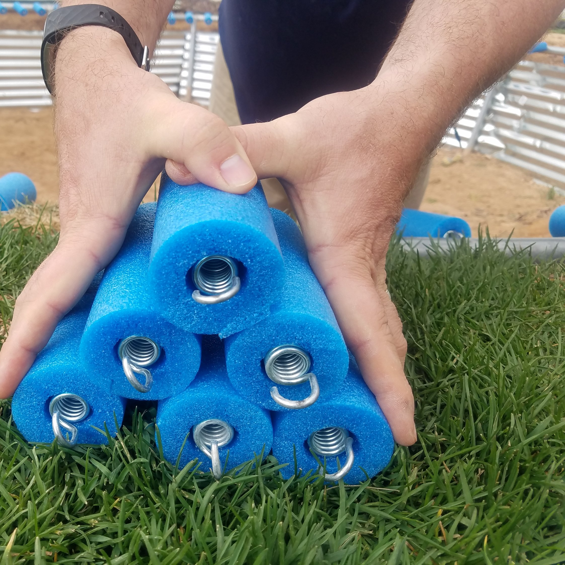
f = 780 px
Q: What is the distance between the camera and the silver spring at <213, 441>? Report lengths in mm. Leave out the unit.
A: 450
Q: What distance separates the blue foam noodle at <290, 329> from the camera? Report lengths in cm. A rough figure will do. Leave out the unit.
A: 40
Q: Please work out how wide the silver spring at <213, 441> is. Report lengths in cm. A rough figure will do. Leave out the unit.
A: 2
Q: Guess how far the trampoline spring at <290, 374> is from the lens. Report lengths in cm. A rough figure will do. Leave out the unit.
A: 41
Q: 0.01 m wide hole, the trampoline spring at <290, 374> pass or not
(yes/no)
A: No.
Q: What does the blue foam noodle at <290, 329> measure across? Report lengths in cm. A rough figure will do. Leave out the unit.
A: 6
